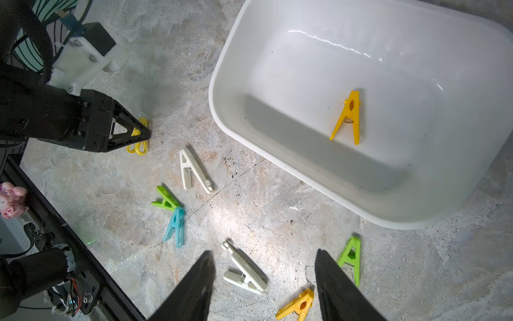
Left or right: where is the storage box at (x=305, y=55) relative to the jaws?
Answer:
right
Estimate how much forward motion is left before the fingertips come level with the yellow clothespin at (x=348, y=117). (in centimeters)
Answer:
14.6
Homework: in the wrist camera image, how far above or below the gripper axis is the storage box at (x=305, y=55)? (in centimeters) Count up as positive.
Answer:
9.4
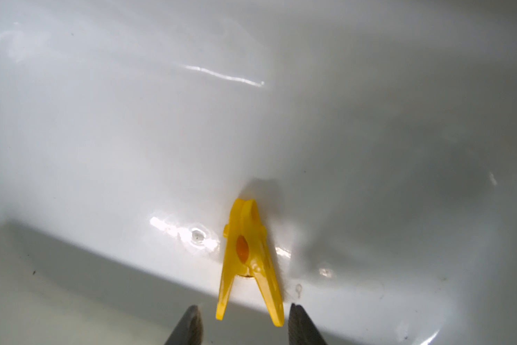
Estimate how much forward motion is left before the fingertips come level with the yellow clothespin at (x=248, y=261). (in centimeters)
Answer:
1.0
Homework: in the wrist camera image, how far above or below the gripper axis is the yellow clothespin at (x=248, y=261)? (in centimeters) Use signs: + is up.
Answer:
1.9
